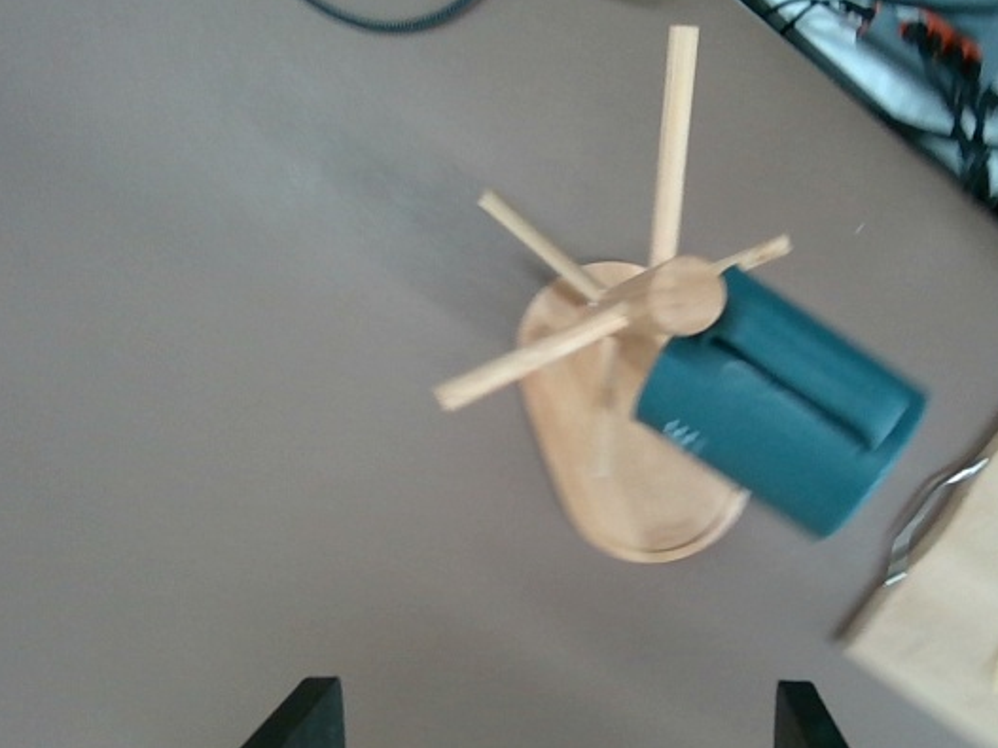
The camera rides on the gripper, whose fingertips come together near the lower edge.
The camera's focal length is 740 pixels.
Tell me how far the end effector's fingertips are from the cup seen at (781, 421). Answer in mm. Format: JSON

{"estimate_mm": 147}

